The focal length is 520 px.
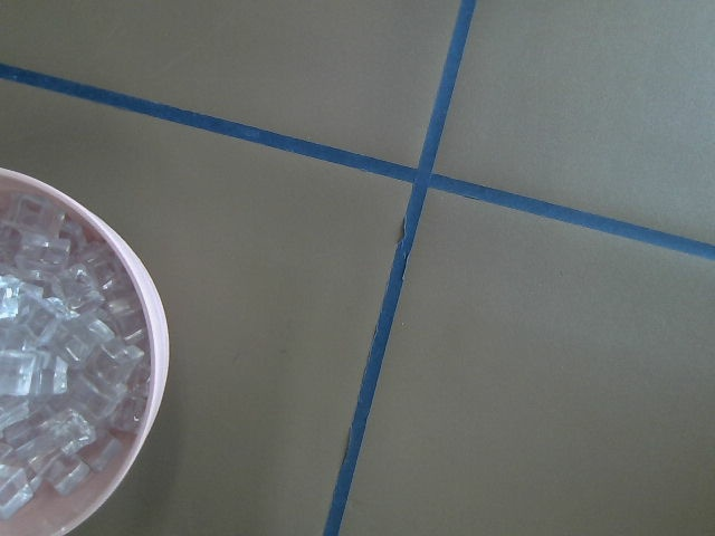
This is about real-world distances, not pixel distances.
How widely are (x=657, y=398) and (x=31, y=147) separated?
0.467m

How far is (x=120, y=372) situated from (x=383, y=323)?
0.549ft

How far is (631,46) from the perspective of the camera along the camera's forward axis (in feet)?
1.179

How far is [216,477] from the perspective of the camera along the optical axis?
355 millimetres

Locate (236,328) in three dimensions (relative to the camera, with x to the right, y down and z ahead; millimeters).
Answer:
(-85, 43, 356)

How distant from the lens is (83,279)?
29.8 cm

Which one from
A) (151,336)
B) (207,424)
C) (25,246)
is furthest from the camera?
(207,424)

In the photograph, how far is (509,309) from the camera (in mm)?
358

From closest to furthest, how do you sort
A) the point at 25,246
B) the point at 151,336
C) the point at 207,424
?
the point at 151,336 < the point at 25,246 < the point at 207,424

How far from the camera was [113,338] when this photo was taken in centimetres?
29.8

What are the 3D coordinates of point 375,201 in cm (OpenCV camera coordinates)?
(1.2, -4.5, 35.8)

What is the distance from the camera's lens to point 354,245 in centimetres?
35.7

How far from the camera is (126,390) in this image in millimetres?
299

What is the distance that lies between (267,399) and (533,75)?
0.953 feet

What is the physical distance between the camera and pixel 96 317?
0.298 meters

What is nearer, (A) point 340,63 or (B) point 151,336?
(B) point 151,336

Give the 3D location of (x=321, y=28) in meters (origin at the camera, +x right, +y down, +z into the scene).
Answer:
(-0.026, -0.165, 0.358)

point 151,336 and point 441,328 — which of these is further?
point 441,328

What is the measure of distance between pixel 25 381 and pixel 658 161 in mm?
426

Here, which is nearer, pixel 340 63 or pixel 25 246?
pixel 25 246

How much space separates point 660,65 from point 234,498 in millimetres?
422

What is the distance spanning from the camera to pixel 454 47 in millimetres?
359

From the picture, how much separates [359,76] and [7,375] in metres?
0.286
